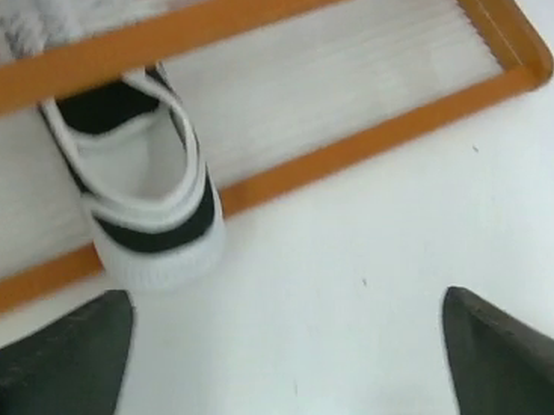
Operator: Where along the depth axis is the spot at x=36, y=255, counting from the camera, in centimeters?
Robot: About 37.5 centimeters
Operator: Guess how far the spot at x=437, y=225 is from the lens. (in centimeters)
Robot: About 42.9 centimeters
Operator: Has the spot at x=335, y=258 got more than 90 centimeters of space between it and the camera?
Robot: Nope
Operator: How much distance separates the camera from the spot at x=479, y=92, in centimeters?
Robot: About 45.3 centimeters
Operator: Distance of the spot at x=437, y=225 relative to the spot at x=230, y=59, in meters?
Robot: About 0.197 meters
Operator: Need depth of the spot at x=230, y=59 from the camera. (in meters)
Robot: About 0.447 meters
